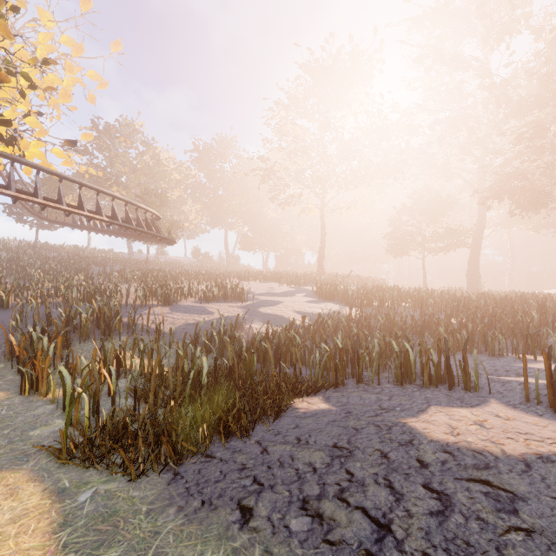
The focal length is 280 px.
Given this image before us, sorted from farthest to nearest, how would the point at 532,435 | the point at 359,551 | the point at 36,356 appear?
1. the point at 36,356
2. the point at 532,435
3. the point at 359,551

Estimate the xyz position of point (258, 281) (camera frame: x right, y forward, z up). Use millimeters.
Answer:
(-2338, 33250, -364)

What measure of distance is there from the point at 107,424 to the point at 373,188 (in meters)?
38.2

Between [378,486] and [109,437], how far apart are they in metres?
3.61

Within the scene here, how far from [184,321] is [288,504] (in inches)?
423

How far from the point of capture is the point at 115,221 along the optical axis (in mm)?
14492

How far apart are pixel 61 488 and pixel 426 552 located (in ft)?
12.2

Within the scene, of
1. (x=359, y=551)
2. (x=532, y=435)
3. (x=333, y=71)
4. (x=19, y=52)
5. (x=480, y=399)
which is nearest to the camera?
(x=359, y=551)

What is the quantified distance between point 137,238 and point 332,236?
5208 centimetres

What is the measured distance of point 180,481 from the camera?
10.5ft

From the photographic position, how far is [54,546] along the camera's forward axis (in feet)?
7.72

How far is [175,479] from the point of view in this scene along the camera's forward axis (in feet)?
10.7

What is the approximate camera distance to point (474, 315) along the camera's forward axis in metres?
15.1

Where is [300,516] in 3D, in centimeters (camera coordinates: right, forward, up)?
(21, 264, -227)

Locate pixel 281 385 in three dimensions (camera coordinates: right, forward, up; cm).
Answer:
(6, 589, -227)

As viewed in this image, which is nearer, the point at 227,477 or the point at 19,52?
the point at 227,477

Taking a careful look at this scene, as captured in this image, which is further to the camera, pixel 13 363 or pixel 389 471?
pixel 13 363

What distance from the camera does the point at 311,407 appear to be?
18.0ft

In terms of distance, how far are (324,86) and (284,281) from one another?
21.7 metres

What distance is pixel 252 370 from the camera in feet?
20.2

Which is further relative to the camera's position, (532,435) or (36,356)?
(36,356)

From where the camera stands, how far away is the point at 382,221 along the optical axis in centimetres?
5516

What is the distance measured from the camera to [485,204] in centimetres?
2647
